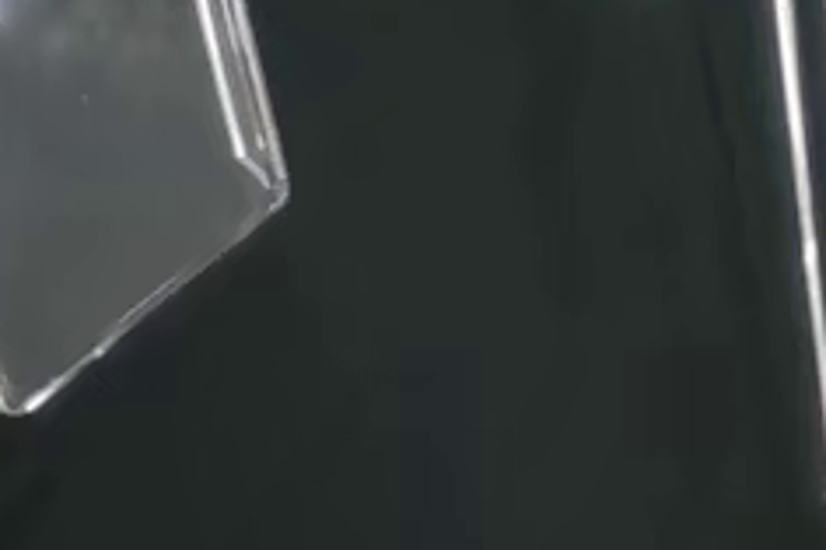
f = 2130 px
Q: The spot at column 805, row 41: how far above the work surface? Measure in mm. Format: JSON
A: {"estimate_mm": 168}
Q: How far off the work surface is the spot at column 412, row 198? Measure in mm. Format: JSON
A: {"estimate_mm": 0}
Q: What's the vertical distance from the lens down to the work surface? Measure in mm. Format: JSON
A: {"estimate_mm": 291}
